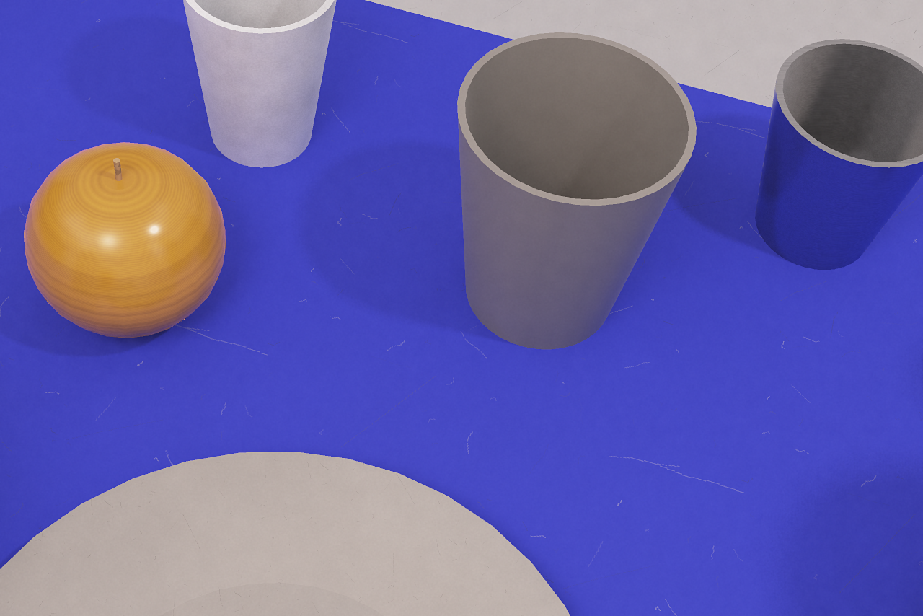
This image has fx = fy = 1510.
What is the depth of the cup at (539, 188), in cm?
63.2
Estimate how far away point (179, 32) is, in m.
0.737
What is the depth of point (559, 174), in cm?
65.0
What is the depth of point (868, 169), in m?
0.614
